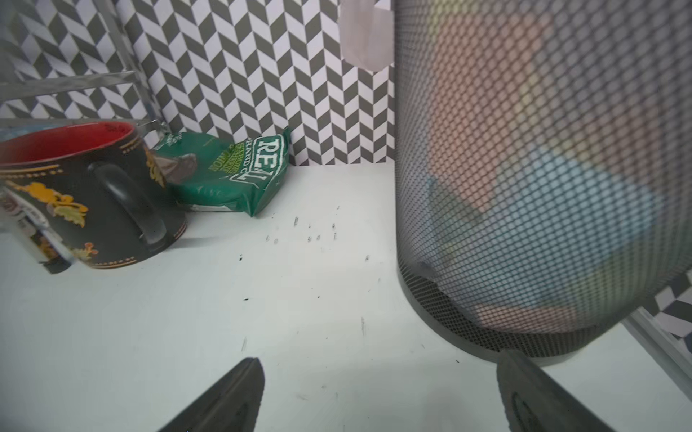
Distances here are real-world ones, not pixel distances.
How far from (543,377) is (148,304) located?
0.30m

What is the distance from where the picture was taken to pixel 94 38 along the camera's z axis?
333 mm

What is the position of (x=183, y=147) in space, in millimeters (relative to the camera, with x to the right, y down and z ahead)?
(-262, -107, 375)

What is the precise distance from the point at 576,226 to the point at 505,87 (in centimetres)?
6.9

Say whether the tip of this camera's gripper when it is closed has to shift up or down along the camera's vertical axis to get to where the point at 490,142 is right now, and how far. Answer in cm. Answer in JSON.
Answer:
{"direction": "up", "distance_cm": 8.5}

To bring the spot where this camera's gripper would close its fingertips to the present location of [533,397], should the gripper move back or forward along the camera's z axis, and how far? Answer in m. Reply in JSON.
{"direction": "back", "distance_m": 0.029}

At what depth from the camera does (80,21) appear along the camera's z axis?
0.32 meters

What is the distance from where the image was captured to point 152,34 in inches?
13.32

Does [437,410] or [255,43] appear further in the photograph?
[255,43]

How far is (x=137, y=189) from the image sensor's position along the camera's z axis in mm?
216

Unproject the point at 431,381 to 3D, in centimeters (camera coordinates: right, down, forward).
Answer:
(5.8, 11.0, 17.8)

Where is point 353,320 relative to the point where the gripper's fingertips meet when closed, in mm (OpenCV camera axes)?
(0, 32, 122)

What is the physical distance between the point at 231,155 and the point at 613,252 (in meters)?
0.43

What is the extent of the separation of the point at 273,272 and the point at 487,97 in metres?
0.23

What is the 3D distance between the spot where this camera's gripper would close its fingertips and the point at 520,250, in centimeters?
10.3

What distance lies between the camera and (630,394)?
16.7 cm

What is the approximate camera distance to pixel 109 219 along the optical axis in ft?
0.74

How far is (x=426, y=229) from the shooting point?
16.6 centimetres

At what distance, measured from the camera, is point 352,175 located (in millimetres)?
422

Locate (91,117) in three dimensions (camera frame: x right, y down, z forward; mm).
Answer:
(-417, -154, 386)

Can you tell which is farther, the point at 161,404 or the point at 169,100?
the point at 169,100

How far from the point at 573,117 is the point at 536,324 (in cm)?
12.6

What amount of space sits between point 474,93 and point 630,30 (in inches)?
1.81

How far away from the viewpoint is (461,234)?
0.480ft

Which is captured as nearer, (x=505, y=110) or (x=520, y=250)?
(x=505, y=110)

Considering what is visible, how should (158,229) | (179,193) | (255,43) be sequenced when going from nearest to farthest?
1. (158,229)
2. (179,193)
3. (255,43)

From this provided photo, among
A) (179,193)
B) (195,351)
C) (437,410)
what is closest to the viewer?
(437,410)
